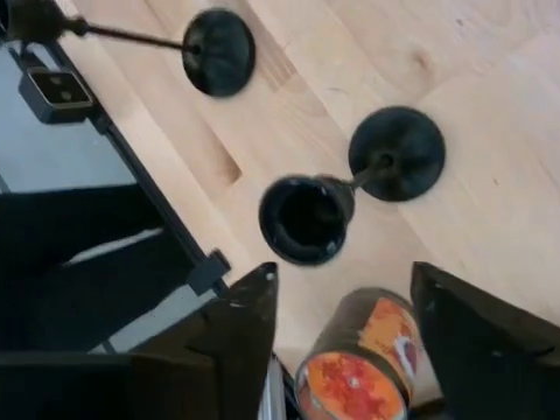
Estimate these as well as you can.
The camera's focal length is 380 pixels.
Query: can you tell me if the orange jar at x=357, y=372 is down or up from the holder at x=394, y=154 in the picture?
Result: down
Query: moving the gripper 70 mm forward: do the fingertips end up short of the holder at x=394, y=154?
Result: yep
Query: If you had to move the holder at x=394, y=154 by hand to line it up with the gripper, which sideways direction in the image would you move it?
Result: left
